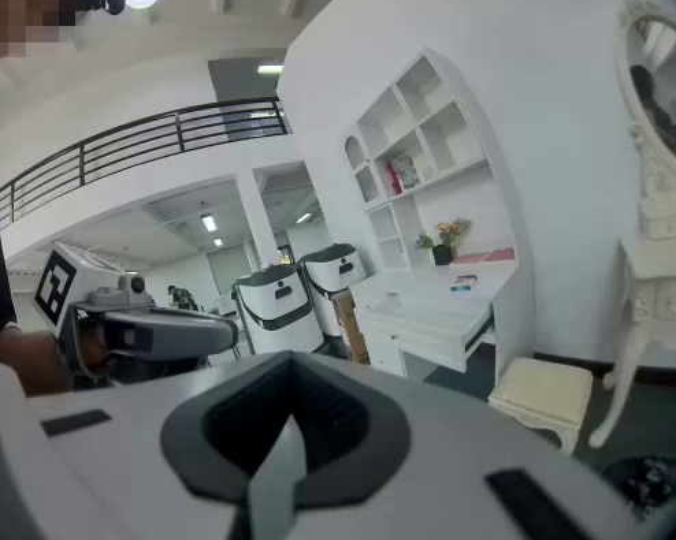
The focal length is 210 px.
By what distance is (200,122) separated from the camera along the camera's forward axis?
2.158 m

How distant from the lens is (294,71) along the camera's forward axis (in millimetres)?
2005

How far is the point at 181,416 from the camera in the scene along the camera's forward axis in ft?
0.151

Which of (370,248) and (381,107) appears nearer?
(381,107)

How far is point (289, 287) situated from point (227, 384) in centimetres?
176.8

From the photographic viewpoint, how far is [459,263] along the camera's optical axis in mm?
1214

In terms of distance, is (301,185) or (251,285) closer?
(251,285)

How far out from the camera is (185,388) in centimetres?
6.1

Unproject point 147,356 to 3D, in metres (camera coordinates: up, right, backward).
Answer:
(-0.067, -0.135, -0.106)

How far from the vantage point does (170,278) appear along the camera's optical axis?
4.622m

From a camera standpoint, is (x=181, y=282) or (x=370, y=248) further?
(x=181, y=282)

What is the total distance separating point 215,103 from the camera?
2236mm

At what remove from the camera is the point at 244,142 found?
7.562 ft

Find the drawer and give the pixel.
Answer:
(437, 323)

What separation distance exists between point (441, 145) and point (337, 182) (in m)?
1.385

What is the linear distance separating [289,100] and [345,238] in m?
2.224

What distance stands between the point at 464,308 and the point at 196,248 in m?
5.728

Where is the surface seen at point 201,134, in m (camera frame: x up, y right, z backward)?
(1.956, -1.875, -2.182)
